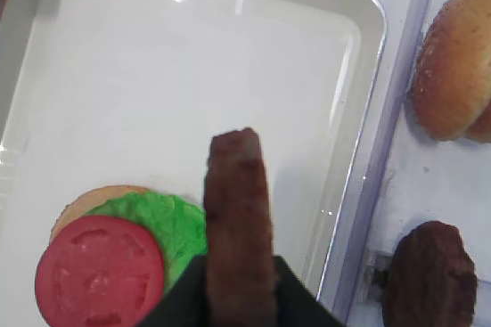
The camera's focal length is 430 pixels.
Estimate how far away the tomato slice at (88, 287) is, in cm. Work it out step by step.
Actual span ≈ 8.3 cm
Edge pixels: (50, 326), (146, 230)
Span in pixels = √((146 − 50)² + (326 − 230)²) = 136 px
Depth = focal length × actual span ÷ span in pixels = 430 × 8.3 ÷ 136 = 26.2 cm
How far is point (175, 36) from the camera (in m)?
0.310
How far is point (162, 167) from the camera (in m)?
0.311
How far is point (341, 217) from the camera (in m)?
0.313
